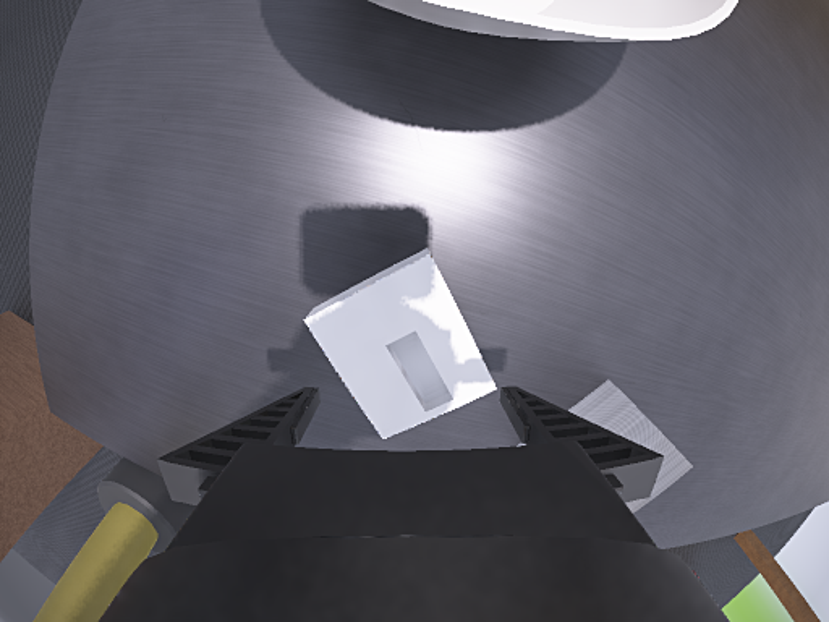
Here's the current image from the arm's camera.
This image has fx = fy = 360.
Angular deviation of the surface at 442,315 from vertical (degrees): 90
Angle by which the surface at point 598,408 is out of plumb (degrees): 0
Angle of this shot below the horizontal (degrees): 73
